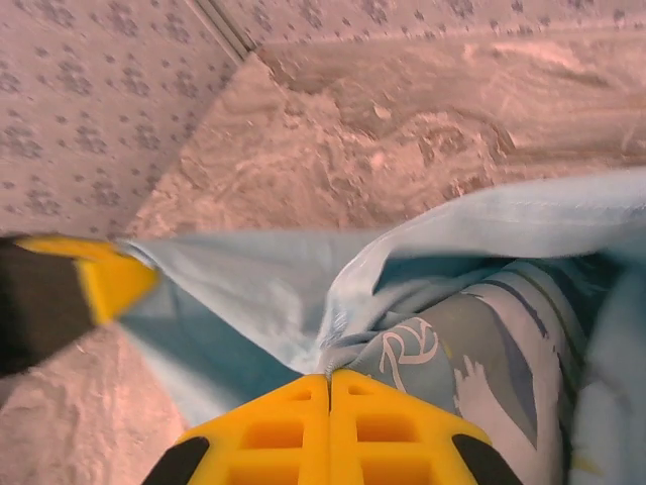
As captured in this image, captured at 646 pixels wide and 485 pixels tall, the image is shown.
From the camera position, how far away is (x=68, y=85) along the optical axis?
55.6 cm

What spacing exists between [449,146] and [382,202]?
85 mm

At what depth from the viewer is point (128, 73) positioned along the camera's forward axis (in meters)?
0.61

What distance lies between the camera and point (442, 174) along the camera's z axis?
370 millimetres

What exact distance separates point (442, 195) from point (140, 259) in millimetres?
259

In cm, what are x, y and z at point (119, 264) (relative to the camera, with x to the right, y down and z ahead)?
(-10.4, 1.1, 20.0)

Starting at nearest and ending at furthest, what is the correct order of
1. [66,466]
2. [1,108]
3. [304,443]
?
1. [304,443]
2. [66,466]
3. [1,108]

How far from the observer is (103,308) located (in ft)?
0.63

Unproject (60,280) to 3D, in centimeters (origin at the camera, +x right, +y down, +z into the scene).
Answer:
(-12.5, 1.8, 18.5)

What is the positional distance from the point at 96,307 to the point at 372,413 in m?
0.17

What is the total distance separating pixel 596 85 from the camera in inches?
13.22

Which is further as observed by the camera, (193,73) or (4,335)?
(193,73)

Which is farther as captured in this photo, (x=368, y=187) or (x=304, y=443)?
(x=368, y=187)

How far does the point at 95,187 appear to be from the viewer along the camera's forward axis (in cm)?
62.0

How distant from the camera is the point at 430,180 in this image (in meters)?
0.37

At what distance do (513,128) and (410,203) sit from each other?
0.373ft

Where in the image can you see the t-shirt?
[262,278]

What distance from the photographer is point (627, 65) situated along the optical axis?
330 millimetres
